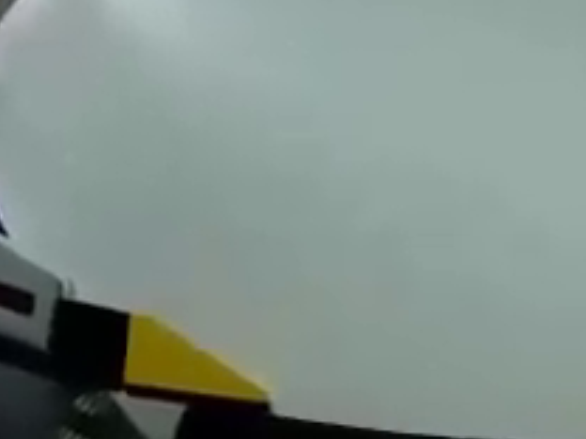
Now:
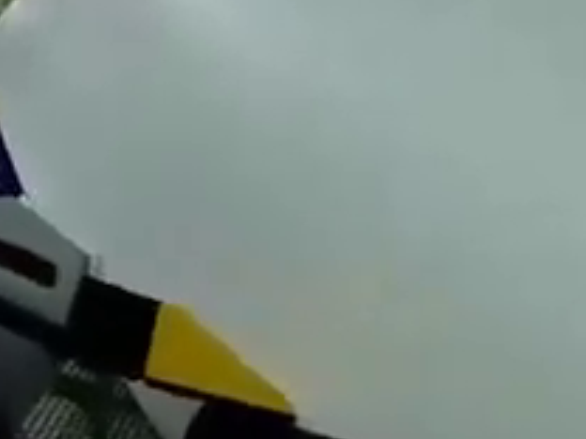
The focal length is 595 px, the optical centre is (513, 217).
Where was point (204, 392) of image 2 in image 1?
[181, 392]
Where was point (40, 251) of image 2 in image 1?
[18, 283]
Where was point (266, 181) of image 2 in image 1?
[232, 193]
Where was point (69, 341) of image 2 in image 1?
[53, 364]
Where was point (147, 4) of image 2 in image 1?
[106, 34]
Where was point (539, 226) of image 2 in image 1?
[494, 203]
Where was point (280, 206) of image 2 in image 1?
[247, 216]
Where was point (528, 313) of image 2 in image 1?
[490, 291]
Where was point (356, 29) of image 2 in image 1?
[304, 33]
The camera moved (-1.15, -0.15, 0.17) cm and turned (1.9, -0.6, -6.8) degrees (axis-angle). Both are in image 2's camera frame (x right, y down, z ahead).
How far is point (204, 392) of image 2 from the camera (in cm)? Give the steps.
In image 1: (181, 392)
Lens distortion: too large to triangulate
Depth by eye ≈ 13.7 cm
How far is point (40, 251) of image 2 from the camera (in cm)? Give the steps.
In image 1: (18, 283)
Lens distortion: too large to triangulate
Depth by eye ≈ 11.8 cm
